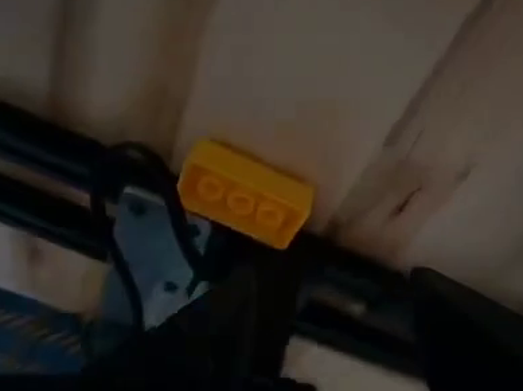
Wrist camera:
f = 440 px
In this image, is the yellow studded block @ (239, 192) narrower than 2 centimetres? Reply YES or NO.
NO.
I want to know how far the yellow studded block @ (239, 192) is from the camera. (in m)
Roughly 0.214 metres.
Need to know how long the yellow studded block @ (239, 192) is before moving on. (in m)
Looks like 0.065 metres.
